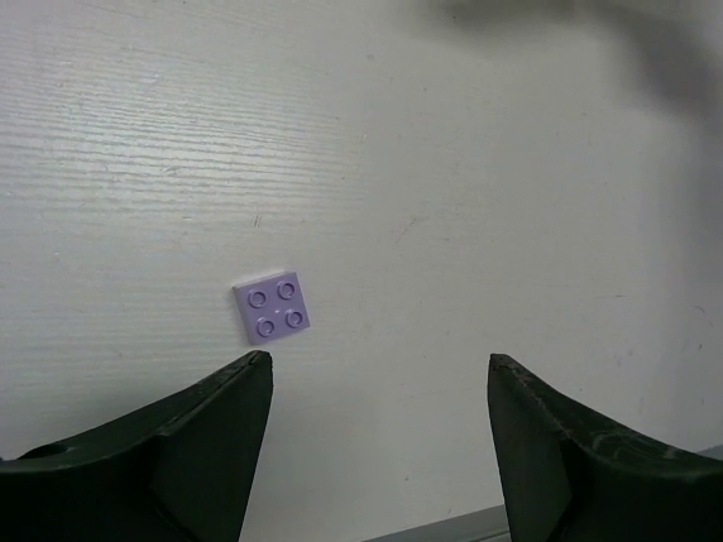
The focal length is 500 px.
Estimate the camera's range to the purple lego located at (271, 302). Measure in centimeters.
26.3 centimeters or so.
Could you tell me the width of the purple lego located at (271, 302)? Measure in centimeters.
Around 3.2 centimeters across.
